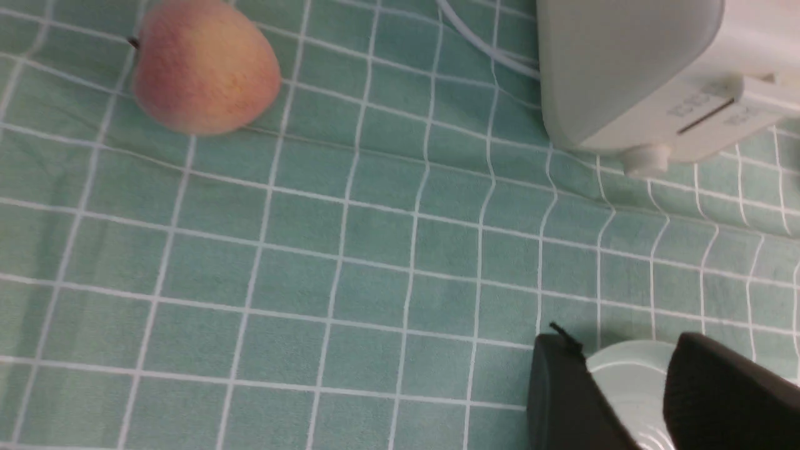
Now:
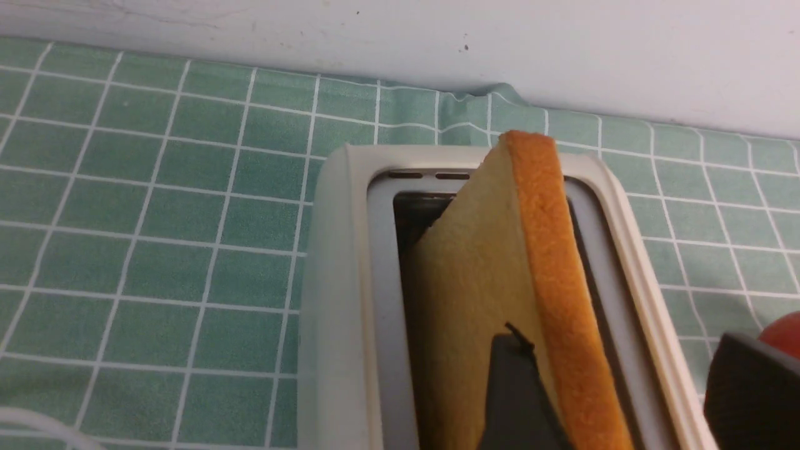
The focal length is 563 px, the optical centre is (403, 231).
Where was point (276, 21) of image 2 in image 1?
out of view
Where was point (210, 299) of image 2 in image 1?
out of view
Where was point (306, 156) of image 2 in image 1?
out of view
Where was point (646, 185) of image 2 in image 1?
out of view
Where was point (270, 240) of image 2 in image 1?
out of view
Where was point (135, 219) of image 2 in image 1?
out of view
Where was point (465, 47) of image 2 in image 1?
out of view
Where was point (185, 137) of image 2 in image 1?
out of view
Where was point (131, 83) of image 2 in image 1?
out of view
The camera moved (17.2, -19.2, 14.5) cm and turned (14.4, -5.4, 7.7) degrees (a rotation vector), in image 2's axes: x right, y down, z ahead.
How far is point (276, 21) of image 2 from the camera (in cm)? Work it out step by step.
Match in image 1: out of view, so can't triangulate
Estimated depth ≈ 42.5 cm
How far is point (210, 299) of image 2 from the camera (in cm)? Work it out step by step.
Match in image 1: out of view, so can't triangulate
Estimated depth ≈ 34.7 cm
